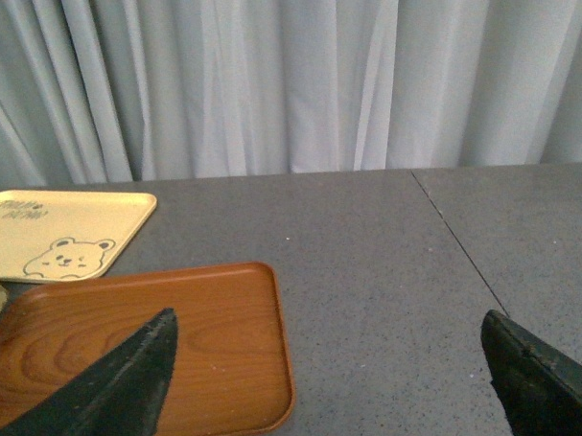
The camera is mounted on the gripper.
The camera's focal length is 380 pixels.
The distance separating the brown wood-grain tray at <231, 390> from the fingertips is 0.281m.
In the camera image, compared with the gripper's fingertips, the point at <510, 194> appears higher.
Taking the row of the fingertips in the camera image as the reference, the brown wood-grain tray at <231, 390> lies below it.
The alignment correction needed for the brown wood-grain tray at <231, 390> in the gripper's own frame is 0.069m to the left and 0.226m down.
